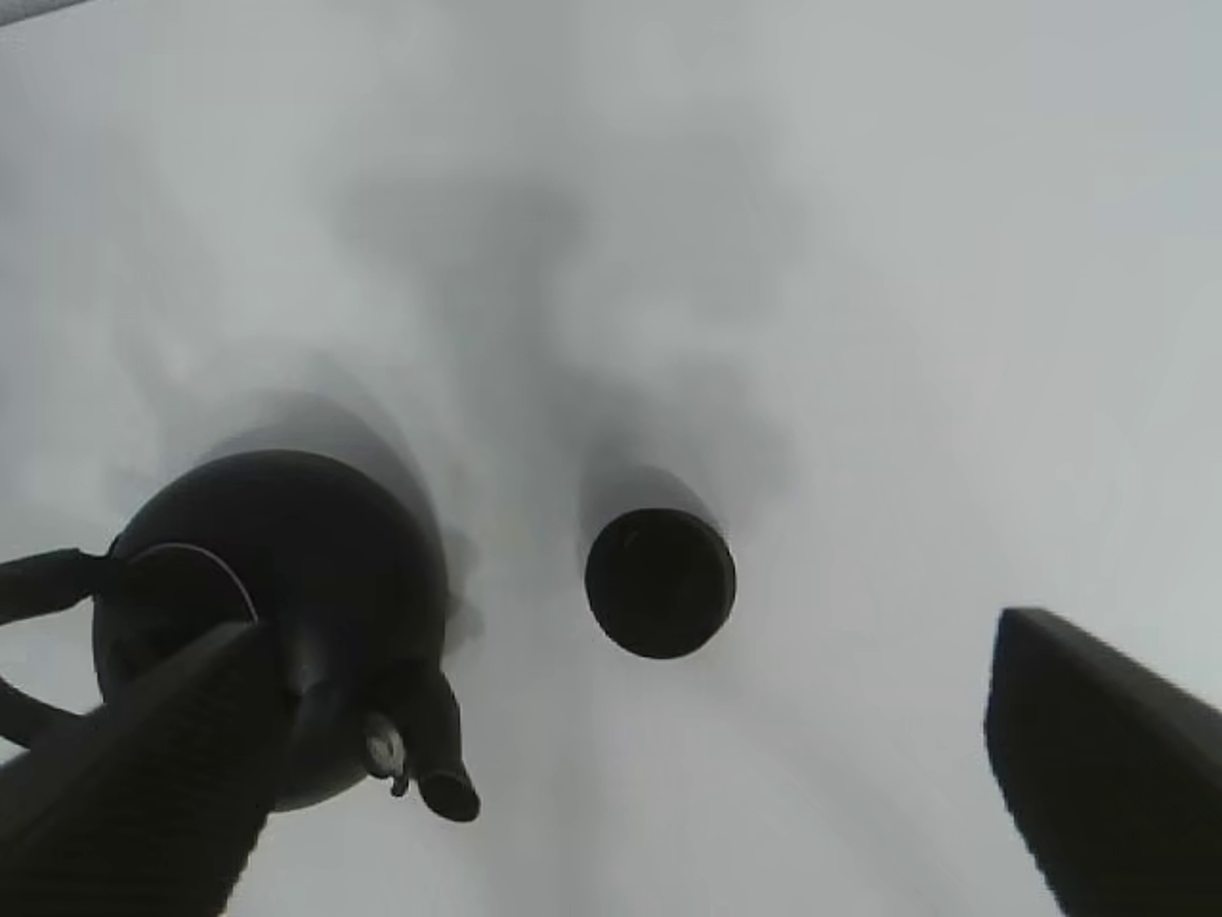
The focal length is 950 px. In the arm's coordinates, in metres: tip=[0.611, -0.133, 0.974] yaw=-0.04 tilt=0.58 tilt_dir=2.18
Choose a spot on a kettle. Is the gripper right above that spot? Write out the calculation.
Kettle: at (279, 612)
Where the gripper would land: (831, 573)
Error right in the picture: about -0.159 m
Error up in the picture: about -0.011 m
Picture right, in the arm's axes = (cos(yaw), sin(yaw)) = (cos(-0.04), sin(-0.04)) = (0.999, -0.040)
Picture up, in the arm's axes = (-sin(yaw), cos(yaw)) = (0.040, 0.999)
Move = error right * picture right + error up * picture up = -0.159 * (0.999, -0.040) + (-0.011) * (0.040, 0.999) = (-0.159, -0.005) m
New position = tip + move = (0.611, -0.133) + (-0.159, -0.005) = (0.452, -0.138) m
Length of the move = sqrt((-0.159)^2 + (-0.005)^2) = 0.159 m
Lined up (within 0.02 m)? 0.159 >= 0.02, so no
